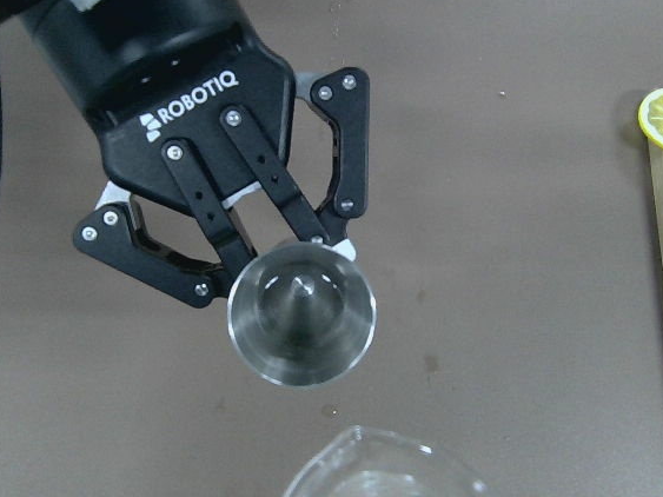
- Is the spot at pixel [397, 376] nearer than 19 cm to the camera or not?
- No
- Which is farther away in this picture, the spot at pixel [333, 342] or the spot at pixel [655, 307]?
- The farther one is the spot at pixel [655, 307].
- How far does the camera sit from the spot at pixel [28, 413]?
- 37.5 cm from the camera.
